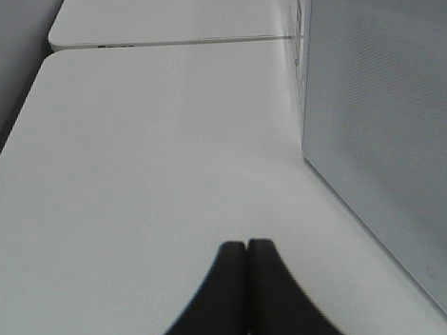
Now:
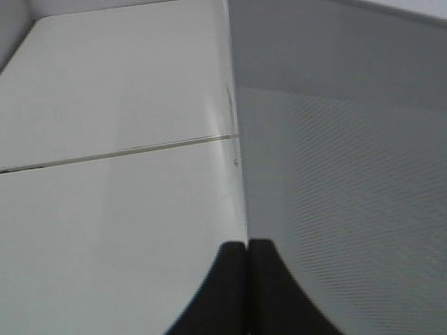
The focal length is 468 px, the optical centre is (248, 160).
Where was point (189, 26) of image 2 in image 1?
out of view
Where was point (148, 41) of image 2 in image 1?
out of view
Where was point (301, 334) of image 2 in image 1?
on the gripper
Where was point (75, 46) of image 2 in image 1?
out of view
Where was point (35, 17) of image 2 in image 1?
out of view
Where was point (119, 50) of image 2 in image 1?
out of view
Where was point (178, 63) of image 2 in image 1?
out of view
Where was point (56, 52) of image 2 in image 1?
out of view
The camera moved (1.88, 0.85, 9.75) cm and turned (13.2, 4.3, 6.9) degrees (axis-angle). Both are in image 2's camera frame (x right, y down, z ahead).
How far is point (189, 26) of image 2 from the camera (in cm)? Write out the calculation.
Match in image 1: out of view, so can't triangulate
Depth: about 79.6 cm
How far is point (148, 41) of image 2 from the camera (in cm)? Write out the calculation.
Match in image 1: out of view, so can't triangulate
Depth: about 75.9 cm
